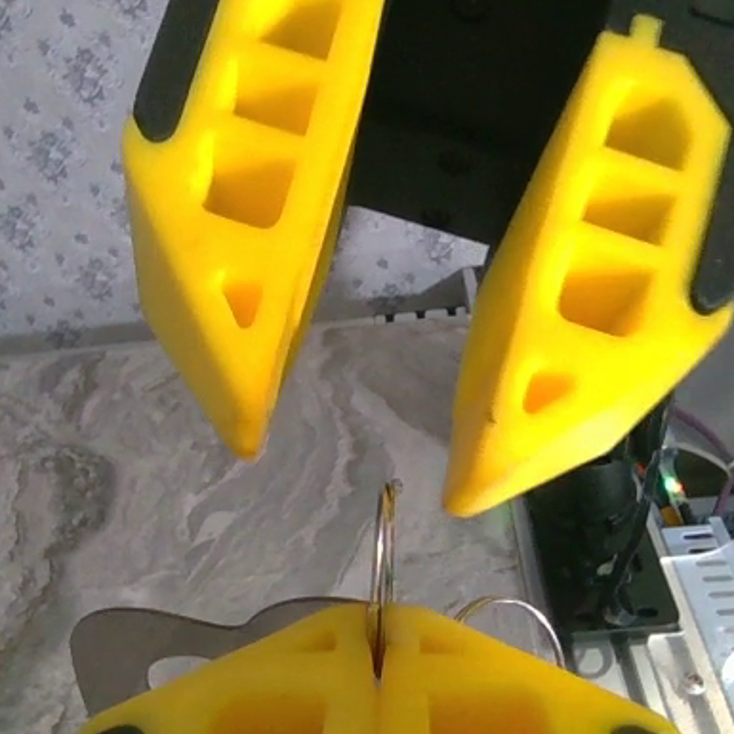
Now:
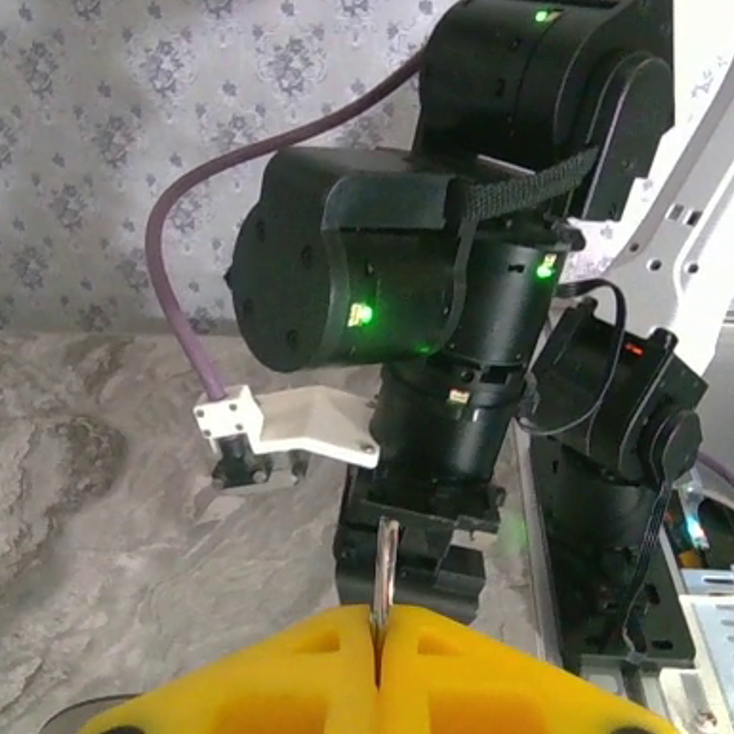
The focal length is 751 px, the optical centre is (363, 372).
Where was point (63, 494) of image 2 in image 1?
[59, 533]
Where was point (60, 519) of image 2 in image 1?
[59, 560]
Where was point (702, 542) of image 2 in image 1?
[680, 497]
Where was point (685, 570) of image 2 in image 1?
[665, 530]
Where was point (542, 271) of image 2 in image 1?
moved
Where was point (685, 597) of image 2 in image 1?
[666, 558]
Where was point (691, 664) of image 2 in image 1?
[676, 627]
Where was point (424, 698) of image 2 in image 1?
on the gripper
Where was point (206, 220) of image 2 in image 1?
hidden
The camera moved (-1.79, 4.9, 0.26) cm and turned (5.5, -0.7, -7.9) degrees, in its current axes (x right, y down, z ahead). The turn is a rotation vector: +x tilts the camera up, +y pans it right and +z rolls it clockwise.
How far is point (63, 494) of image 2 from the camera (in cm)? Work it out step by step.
Match in image 1: (59, 533)
Lens distortion: small
Without the rotation = (59, 533) rotated by (-5.5, 0.7, 7.9) degrees = (38, 565)
Shift in y = 565 - 494 = 71 px
Pixels from centre = 565 - 372 = 193 px
Depth = (focal length × move down - pixels from centre × move ahead) / shift = (751 × 4.9 - 193 × 0.26) / 71 = (3679.9 - 50.18) / 71 = 3629.72 / 71 = 51.1 cm
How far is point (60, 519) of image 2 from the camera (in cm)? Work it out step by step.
Match in image 1: (59, 560)
Lens distortion: small
Without the rotation = (59, 560) rotated by (-5.5, 0.7, 7.9) degrees = (33, 593)
Shift in y = 593 - 519 = 74 px
Pixels from centre = 593 - 372 = 221 px
Depth = (focal length × move down - pixels from centre × move ahead) / shift = (751 × 4.9 - 221 × 0.26) / 74 = (3679.9 - 57.46) / 74 = 3622.44 / 74 = 49.0 cm
